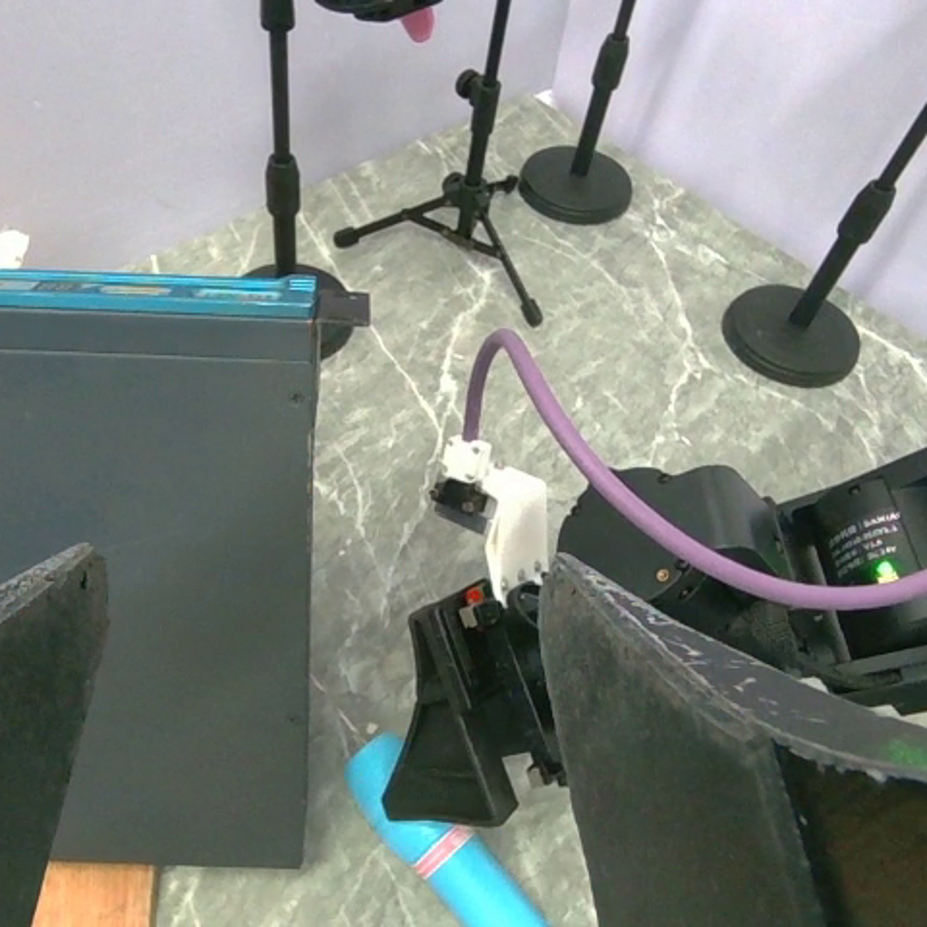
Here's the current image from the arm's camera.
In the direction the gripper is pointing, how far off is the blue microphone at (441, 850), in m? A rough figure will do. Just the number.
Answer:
0.04
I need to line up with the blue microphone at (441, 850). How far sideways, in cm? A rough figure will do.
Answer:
5 right
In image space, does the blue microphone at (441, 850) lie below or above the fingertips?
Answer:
below
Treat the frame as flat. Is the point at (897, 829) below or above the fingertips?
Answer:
below
